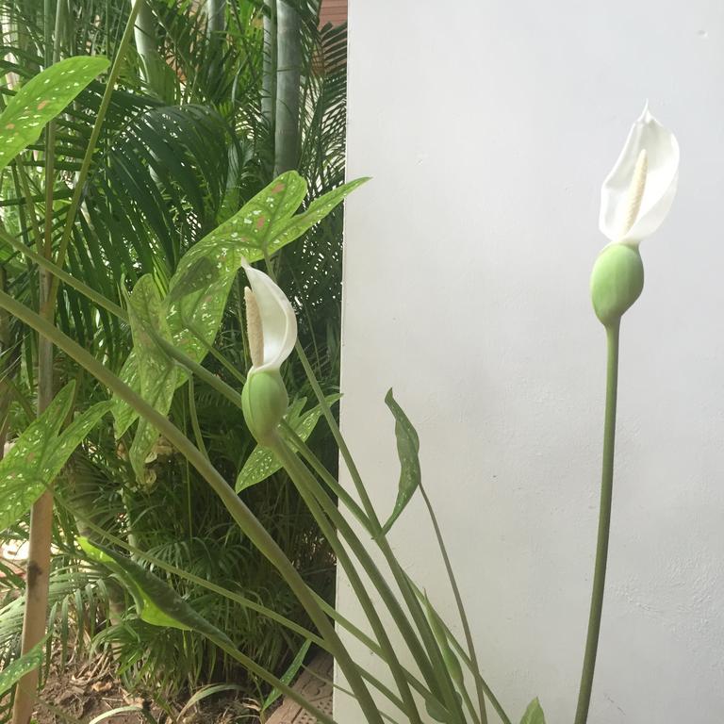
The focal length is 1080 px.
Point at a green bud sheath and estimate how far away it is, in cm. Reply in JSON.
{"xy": [616, 282], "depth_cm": 43.3}
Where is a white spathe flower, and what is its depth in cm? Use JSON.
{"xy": [640, 182], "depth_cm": 44.8}
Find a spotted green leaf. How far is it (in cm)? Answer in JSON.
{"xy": [223, 267], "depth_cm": 57.7}
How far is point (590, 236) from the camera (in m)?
0.647
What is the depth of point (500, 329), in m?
0.677
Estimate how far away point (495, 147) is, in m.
0.659
